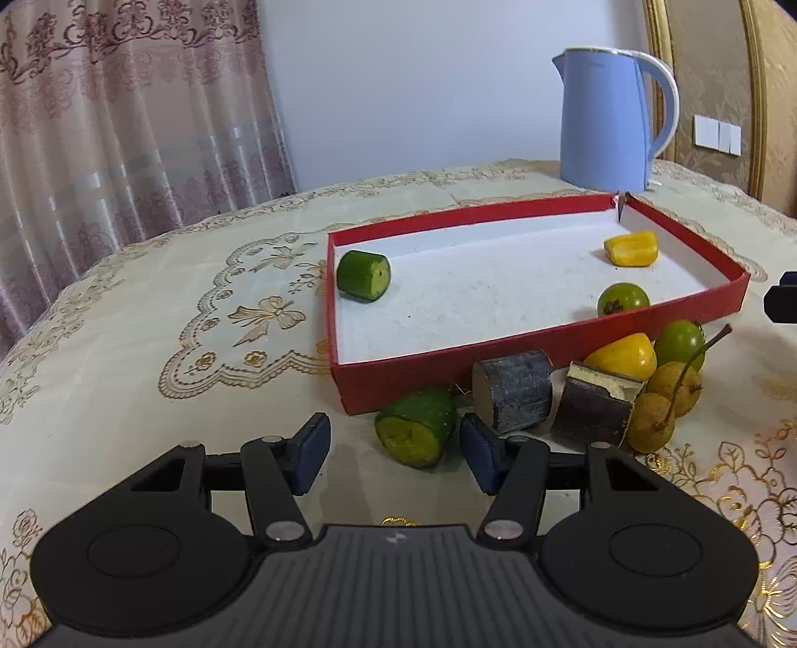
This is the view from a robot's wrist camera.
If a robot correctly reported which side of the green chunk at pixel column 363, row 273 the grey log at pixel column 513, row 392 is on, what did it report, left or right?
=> Right.
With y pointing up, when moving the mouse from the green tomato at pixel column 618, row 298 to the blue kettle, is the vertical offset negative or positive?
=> Positive.
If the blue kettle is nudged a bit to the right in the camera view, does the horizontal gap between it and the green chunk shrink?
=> No.
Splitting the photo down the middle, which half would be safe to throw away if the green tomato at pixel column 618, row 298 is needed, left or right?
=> Left.
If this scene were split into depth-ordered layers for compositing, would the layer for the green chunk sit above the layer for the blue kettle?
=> Yes.
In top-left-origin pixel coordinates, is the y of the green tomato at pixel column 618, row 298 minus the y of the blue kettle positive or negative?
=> Positive.
